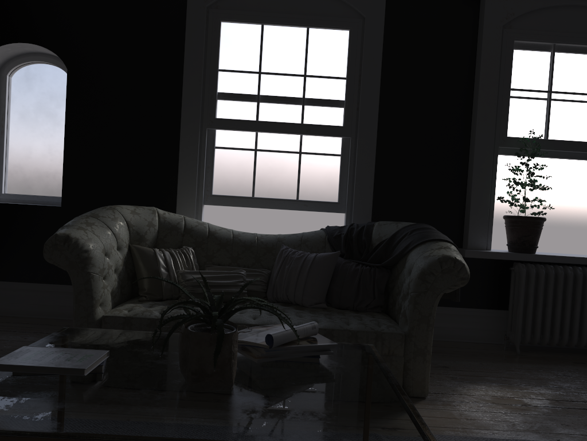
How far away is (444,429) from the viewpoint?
2842mm

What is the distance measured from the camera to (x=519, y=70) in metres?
4.84

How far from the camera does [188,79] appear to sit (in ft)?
15.5

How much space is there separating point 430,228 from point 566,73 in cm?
237

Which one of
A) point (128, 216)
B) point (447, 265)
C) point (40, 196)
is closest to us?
point (447, 265)

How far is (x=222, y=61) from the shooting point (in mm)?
4788

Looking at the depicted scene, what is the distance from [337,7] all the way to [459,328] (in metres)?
3.28

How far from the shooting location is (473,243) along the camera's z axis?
483cm

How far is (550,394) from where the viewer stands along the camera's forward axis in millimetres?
3549

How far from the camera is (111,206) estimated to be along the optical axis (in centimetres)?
397

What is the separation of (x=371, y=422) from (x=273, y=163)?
3641 millimetres

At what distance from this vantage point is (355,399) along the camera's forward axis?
5.42ft

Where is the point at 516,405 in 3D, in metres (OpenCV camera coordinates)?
(1.45, 1.13, 3.29)

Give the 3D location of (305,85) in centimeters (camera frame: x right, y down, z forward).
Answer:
(12, -137, 481)

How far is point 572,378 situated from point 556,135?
89.4 inches

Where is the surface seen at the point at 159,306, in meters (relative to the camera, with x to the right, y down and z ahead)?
(-0.92, 0.53, 3.51)

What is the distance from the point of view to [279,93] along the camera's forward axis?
4.81 metres

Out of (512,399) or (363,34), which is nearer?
(512,399)

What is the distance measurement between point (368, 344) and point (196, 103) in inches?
125

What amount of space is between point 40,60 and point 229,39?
78.1 inches

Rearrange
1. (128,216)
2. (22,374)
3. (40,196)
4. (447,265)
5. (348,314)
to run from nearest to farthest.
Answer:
(22,374) → (447,265) → (348,314) → (128,216) → (40,196)

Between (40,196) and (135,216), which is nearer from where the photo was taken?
(135,216)
